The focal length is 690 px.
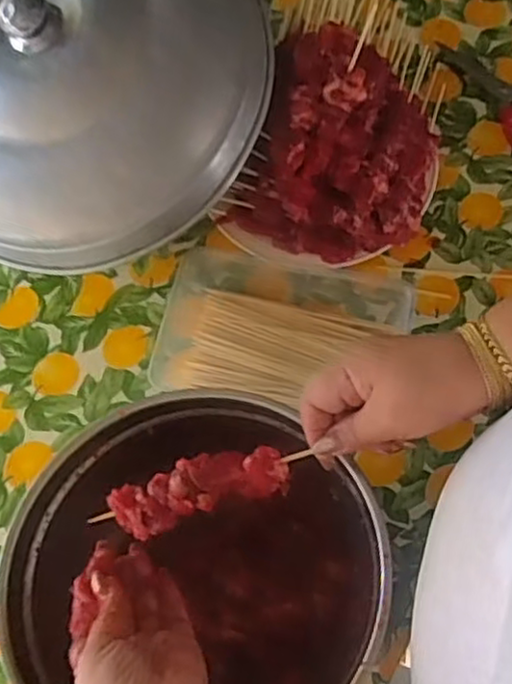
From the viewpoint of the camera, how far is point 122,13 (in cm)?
63.5

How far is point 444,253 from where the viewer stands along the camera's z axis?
0.726 metres

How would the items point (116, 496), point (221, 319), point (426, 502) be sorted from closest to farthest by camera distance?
1. point (116, 496)
2. point (426, 502)
3. point (221, 319)

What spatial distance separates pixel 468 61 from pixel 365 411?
571mm

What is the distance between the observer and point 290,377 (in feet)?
2.208

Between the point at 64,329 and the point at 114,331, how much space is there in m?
0.057

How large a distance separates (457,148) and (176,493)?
0.536 metres

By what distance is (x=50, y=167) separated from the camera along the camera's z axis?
0.638 metres

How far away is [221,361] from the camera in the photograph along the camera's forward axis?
69.2 centimetres

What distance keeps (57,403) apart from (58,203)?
0.638 feet

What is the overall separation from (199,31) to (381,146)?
0.654 feet

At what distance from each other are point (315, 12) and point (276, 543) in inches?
25.04

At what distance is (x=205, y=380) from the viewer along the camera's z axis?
68.4 cm

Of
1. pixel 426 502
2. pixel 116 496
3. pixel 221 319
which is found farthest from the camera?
pixel 221 319

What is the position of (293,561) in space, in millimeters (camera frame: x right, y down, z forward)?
(33, 193, 582)

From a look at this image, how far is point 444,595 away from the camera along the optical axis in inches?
13.47

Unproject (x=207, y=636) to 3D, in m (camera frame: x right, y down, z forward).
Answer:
(-0.039, 0.242, 0.548)

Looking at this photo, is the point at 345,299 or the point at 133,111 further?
the point at 345,299

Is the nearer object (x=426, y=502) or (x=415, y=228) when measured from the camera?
(x=426, y=502)

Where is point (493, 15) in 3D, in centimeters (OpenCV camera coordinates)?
(29.3, -39.1, 85.8)

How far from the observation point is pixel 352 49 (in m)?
0.681

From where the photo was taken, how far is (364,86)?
0.671 metres
